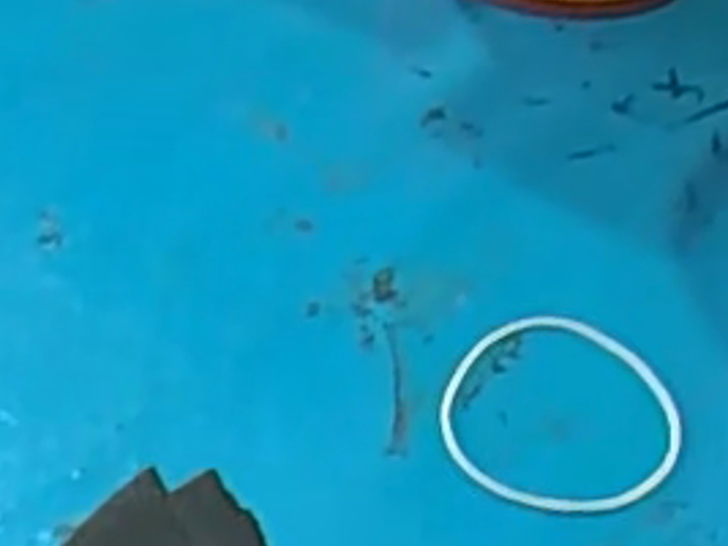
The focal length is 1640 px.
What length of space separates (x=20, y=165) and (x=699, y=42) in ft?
0.670

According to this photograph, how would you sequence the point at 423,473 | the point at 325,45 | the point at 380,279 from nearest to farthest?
the point at 423,473, the point at 380,279, the point at 325,45

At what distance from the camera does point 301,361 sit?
0.391 meters

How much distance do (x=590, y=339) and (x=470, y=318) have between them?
0.097 ft

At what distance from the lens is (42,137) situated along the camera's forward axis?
43.8cm

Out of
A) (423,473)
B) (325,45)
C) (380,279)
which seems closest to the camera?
(423,473)

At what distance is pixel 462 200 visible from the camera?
1.441 ft

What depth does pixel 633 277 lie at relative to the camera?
1.395 feet

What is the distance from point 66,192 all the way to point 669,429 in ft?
0.534

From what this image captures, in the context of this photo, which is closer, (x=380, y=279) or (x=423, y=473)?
(x=423, y=473)

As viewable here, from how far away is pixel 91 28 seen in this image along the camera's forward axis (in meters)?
0.471

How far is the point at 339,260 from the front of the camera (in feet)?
1.369

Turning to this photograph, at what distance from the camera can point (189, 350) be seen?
0.392 m

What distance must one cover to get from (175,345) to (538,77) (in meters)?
0.145

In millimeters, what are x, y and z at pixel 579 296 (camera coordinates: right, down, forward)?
(54, 6, 417)

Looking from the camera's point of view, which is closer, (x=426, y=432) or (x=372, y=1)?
(x=426, y=432)

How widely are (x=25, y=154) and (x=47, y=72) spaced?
0.035m

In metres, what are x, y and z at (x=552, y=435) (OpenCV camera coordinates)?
(0.044, 0.038, 0.387)

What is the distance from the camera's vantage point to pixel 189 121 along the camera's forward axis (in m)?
0.443

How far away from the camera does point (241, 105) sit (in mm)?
451

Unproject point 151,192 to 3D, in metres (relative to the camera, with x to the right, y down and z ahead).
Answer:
(-0.055, -0.021, 0.422)

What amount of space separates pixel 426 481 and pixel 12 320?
10.8cm

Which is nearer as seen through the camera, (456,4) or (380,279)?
(380,279)
